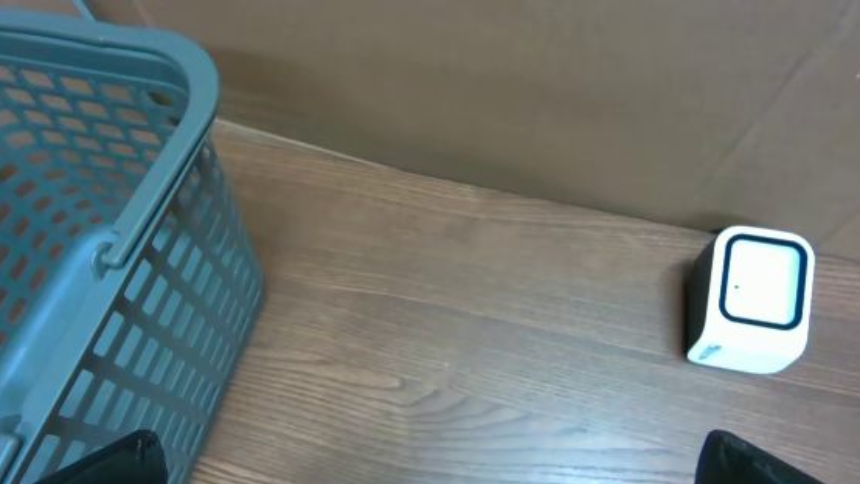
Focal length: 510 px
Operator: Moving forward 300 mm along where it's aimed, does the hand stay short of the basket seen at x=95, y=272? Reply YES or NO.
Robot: NO
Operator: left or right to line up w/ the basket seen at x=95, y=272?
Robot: left
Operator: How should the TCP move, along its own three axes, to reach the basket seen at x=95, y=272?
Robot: left 184 mm; down 47 mm; forward 183 mm
